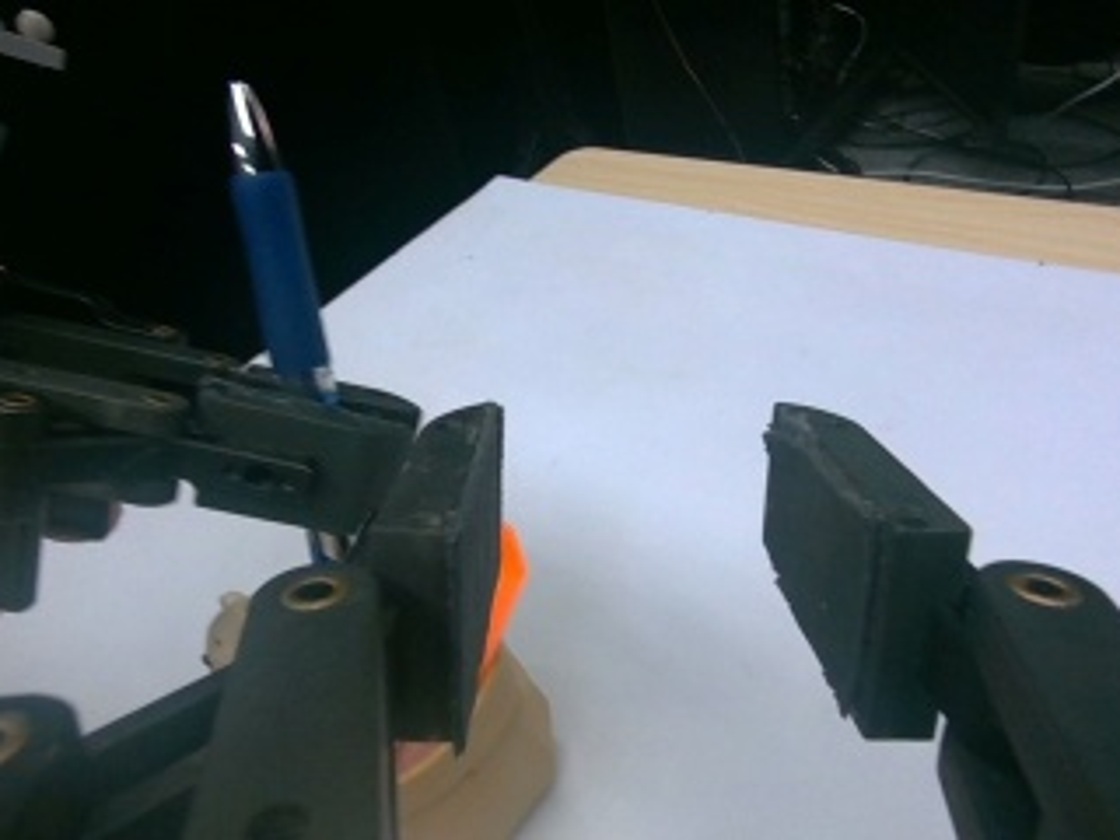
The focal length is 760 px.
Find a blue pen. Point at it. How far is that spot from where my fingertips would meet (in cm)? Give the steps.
Where the fingertips would meet: at (628, 462), depth ≈ 11.2 cm
Blue pen: at (278, 260), depth ≈ 14.6 cm
Ahead = object depth - fingertip depth = 14.6 - 11.2 = 3.4 cm
Right of the fingertips ≈ -6.5 cm
Down from the fingertips ≈ -3.7 cm
Total distance = sqrt(ahead^2 + right^2 + down^2) = sqrt(3.4^2 + (-6.5)^2 + (-3.7)^2) = 8.2 cm
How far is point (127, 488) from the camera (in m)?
0.135
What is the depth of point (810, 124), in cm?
164.5
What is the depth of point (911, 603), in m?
0.069
